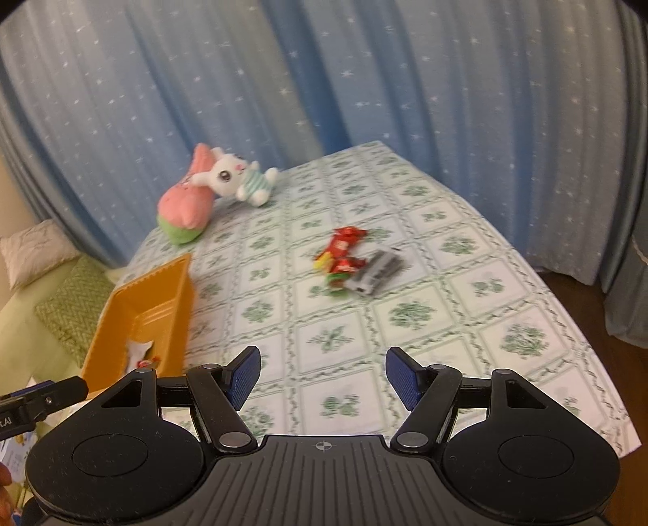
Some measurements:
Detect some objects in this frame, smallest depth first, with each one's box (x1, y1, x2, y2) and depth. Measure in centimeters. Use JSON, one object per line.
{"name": "gray plastic object", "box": [137, 435, 507, 526], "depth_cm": 4.6}
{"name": "gray plastic object", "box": [344, 249, 403, 296], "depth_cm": 39.0}
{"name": "orange plastic bin", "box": [81, 254, 194, 394], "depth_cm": 53.5}
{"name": "pink plush toy", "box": [157, 143, 216, 245], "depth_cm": 61.4}
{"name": "white plush toy", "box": [189, 148, 278, 206], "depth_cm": 64.2}
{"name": "green cushion", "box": [34, 256, 113, 367], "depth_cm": 99.9}

